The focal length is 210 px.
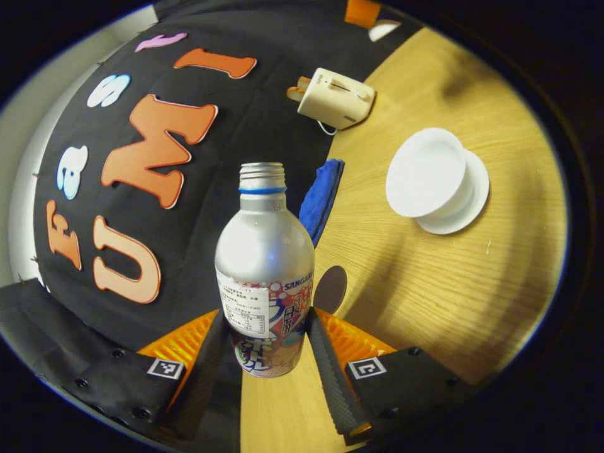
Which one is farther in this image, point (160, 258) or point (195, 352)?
point (160, 258)

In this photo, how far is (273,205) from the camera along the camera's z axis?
10.1 centimetres

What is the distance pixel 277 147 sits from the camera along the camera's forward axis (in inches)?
21.60

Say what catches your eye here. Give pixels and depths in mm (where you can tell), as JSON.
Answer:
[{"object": "bottle", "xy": [264, 264], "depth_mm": 89}, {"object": "uncovered cup", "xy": [433, 173]}]

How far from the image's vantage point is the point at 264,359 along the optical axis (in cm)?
10.6

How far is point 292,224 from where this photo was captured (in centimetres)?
10.4

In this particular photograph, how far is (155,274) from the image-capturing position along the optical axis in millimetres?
468

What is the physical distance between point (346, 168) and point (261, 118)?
1.061ft

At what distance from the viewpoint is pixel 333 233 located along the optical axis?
358 mm

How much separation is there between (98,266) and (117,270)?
11.4 cm

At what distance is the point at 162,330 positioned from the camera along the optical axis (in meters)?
0.48

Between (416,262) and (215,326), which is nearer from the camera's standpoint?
(215,326)

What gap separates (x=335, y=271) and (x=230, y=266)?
22.3 centimetres

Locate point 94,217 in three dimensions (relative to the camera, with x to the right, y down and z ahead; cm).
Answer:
(-68.8, -4.1, 40.5)

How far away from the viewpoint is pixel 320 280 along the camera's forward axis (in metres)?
0.32

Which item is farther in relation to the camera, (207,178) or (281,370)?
(207,178)

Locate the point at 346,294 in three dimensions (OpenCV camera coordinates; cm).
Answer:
(5.9, 9.5, 23.7)

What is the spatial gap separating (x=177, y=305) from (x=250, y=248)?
1.971 ft
